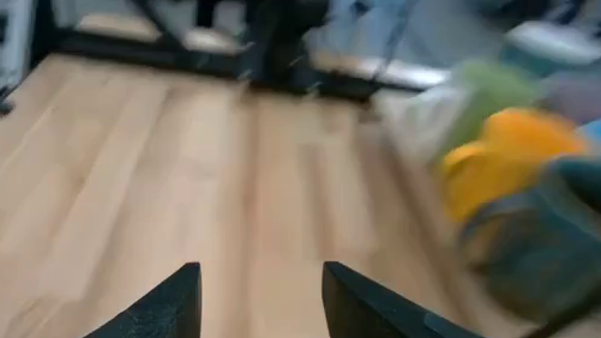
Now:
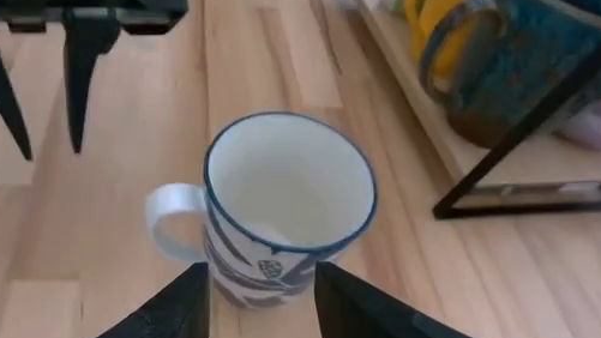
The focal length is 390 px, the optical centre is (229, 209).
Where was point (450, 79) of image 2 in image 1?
[486, 256]
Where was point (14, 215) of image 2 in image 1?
[63, 330]
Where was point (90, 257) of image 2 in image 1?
out of view
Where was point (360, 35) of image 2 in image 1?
[398, 180]
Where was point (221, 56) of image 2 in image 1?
[267, 190]
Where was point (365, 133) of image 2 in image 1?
[397, 283]
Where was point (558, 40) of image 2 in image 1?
[585, 249]
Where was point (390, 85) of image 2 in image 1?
[424, 234]
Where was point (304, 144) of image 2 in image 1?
hidden
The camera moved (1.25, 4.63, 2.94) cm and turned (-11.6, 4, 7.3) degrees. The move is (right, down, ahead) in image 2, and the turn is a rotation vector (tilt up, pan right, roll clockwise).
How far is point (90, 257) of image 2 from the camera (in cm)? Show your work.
In image 1: out of view, so can't triangulate
Depth ≈ 26.9 cm
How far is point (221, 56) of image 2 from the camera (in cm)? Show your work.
In image 1: (267, 190)
Lens distortion: small
Corrected for the turn = (267, 190) rotated by (11.6, -4, -7.3) degrees = (232, 106)
Disparity in y = 106 − 56 = 50 px
Pixels from centre = 106 − 209 = -103 px
Depth = (focal length × move down − pixels from centre × move ahead) ÷ disparity = (390 × 4.63 − (-103) × 2.94) ÷ 50 = (1805.7 − (-302.82)) ÷ 50 = 2108.52 ÷ 50 = 42.2 cm
